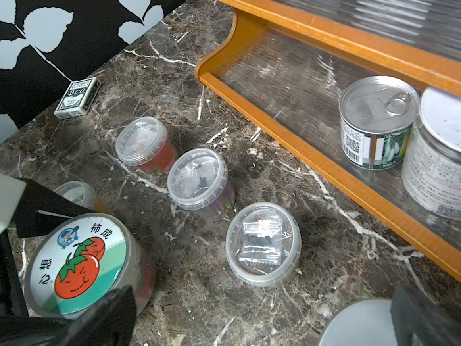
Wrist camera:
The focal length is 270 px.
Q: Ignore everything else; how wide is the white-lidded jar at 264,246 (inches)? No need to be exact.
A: It measures about 3 in.
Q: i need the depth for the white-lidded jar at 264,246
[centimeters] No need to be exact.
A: It's about 24 cm away.
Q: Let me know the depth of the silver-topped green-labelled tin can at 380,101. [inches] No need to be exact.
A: Close to 11 in.
